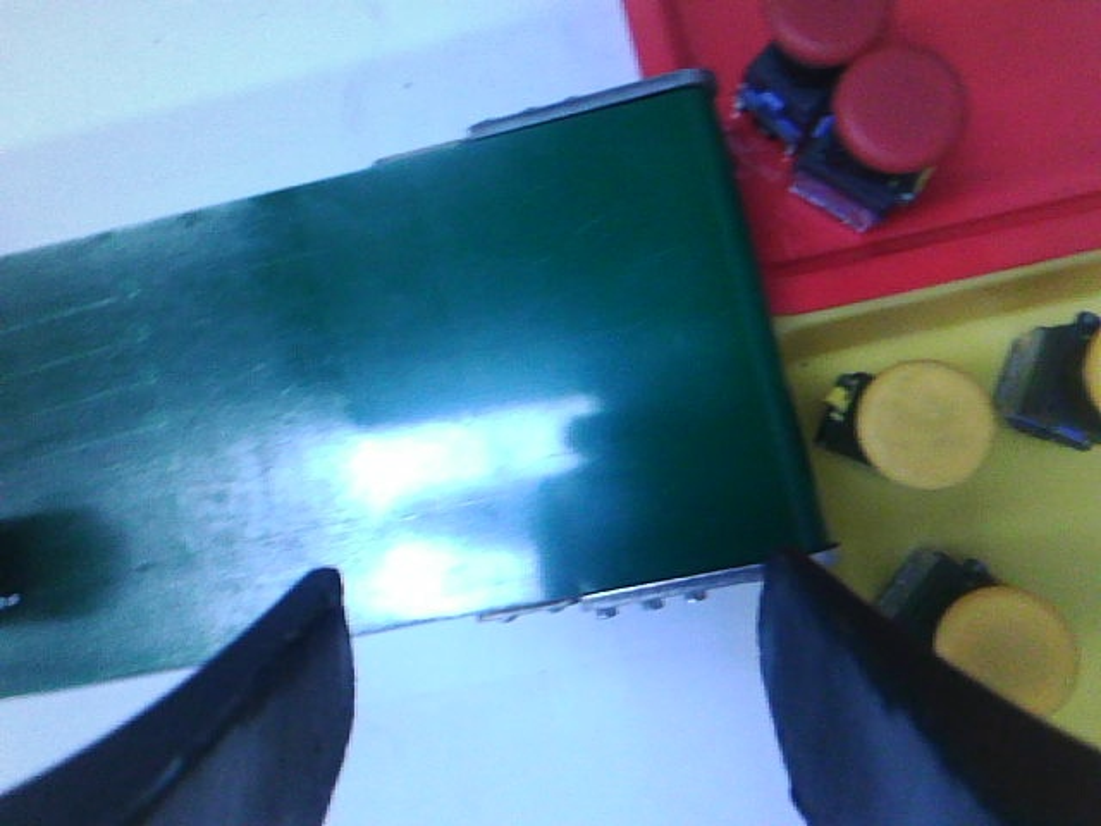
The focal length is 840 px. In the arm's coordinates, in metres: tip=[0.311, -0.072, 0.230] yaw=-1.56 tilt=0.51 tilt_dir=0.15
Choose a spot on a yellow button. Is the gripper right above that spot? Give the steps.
Yellow button: pixel (1000, 632)
Going straight down, the gripper lands at: (602, 565)
Gap right in the image ≈ 0.112 m
Gap up in the image ≈ -0.019 m
Image right, in the arm's axes = (cos(yaw), sin(yaw)) = (cos(-1.56), sin(-1.56)) = (0.011, -1.000)
Image up, in the arm's axes = (-sin(yaw), cos(yaw)) = (1.000, 0.011)
Move = gap right × image right + gap up × image up = 0.112 × (0.011, -1.000) + (-0.019) × (1.000, 0.011) = (-0.018, -0.112) m
New position = tip + move = (0.311, -0.072) + (-0.018, -0.112) = (0.293, -0.184) m
Length of the move = √((-0.018)² + (-0.112)²) = 0.113 m
Lined up (within 0.02 m)? 0.113 ≥ 0.02, so no
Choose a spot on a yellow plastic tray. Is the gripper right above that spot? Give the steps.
Yellow plastic tray: pixel (1026, 515)
Going straight down, the gripper lands at: (602, 565)
Gap right in the image ≈ 0.154 m
Gap up in the image ≈ 0.012 m
Image right, in the arm's axes = (cos(yaw), sin(yaw)) = (cos(-1.56), sin(-1.56)) = (0.011, -1.000)
Image up, in the arm's axes = (-sin(yaw), cos(yaw)) = (1.000, 0.011)
Move = gap right × image right + gap up × image up = 0.154 × (0.011, -1.000) + 0.012 × (1.000, 0.011) = (0.014, -0.154) m
New position = tip + move = (0.311, -0.072) + (0.014, -0.154) = (0.325, -0.226) m
Length of the move = √(0.014² + (-0.154)²) = 0.155 m
Lined up (within 0.02 m)? 0.155 ≥ 0.02, so no
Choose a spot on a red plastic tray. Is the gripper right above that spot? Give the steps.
Red plastic tray: pixel (1015, 197)
Going straight down, the gripper lands at: (602, 565)
Gap right in the image ≈ 0.156 m
Gap up in the image ≈ 0.129 m
Image right, in the arm's axes = (cos(yaw), sin(yaw)) = (cos(-1.56), sin(-1.56)) = (0.011, -1.000)
Image up, in the arm's axes = (-sin(yaw), cos(yaw)) = (1.000, 0.011)
Move = gap right × image right + gap up × image up = 0.156 × (0.011, -1.000) + 0.129 × (1.000, 0.011) = (0.131, -0.155) m
New position = tip + move = (0.311, -0.072) + (0.131, -0.155) = (0.442, -0.227) m
Length of the move = √(0.131² + (-0.155)²) = 0.203 m
Lined up (within 0.02 m)? 0.203 ≥ 0.02, so no
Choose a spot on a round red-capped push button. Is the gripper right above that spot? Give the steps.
Round red-capped push button: pixel (900, 102)
Going straight down, the gripper lands at: (602, 565)
Gap right in the image ≈ 0.092 m
Gap up in the image ≈ 0.133 m
Image right, in the arm's axes = (cos(yaw), sin(yaw)) = (cos(-1.56), sin(-1.56)) = (0.011, -1.000)
Image up, in the arm's axes = (-sin(yaw), cos(yaw)) = (1.000, 0.011)
Move = gap right × image right + gap up × image up = 0.092 × (0.011, -1.000) + 0.133 × (1.000, 0.011) = (0.134, -0.091) m
New position = tip + move = (0.311, -0.072) + (0.134, -0.091) = (0.445, -0.163) m
Length of the move = √(0.134² + (-0.091)²) = 0.162 m
Lined up (within 0.02 m)? 0.162 ≥ 0.02, so no
